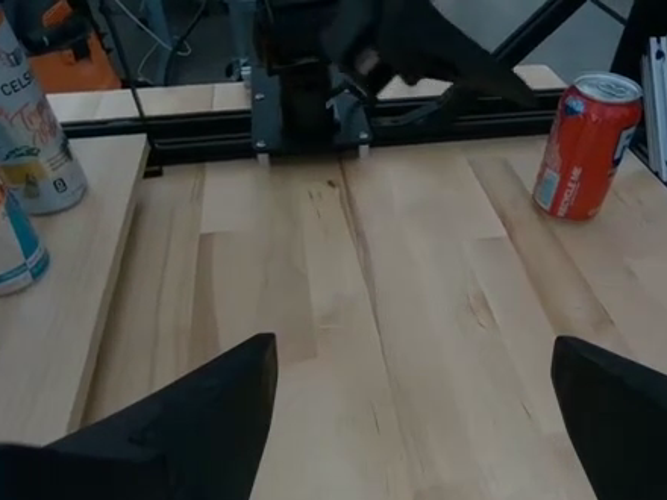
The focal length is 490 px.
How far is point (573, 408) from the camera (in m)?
0.098
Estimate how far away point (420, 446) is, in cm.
31.0
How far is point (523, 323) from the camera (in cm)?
38.0
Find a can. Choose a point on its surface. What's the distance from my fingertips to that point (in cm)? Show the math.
Where the fingertips would meet: pixel (429, 363), depth: about 11.0 cm
Can: pixel (601, 106), depth: about 38.6 cm
Ahead = object depth - fingertip depth = 38.6 - 11.0 = 27.6 cm
Right of the fingertips: about 16.2 cm
Down from the fingertips: about -15.4 cm
Distance = sqrt(ahead^2 + right^2 + down^2) = sqrt(27.6^2 + 16.2^2 + (-15.4)^2) = 35.5 cm
